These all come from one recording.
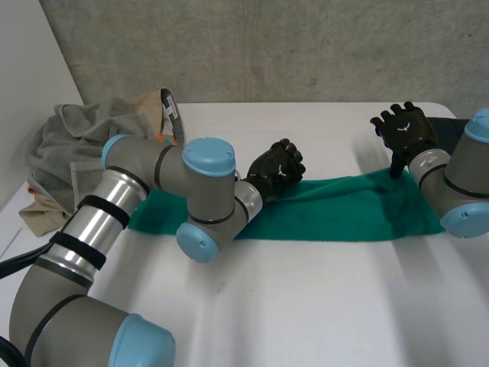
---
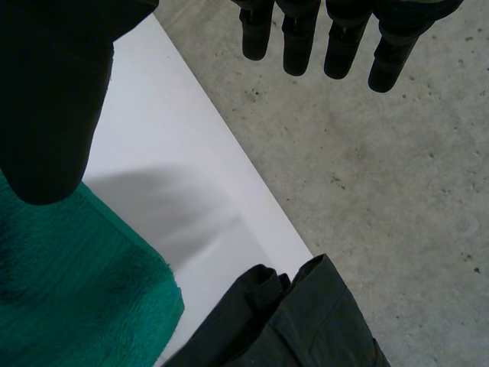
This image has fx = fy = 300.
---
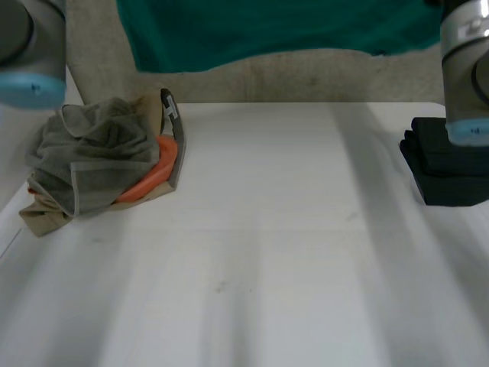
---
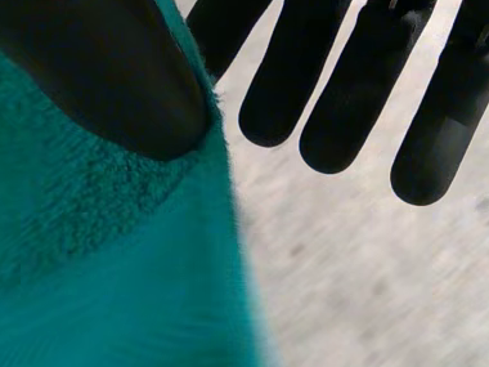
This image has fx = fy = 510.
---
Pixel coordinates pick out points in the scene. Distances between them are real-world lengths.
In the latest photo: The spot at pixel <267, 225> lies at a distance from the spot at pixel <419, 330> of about 164 mm.
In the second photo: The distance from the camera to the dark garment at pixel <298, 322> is 212 mm.
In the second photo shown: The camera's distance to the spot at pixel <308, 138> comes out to 513 mm.
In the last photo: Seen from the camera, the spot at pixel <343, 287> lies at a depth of 449 mm.
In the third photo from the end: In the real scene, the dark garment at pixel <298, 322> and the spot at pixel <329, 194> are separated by 333 mm, point to point.
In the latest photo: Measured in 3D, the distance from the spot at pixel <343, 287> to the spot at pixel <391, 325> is 51 mm.
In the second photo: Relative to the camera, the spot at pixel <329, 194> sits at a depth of 517 mm.
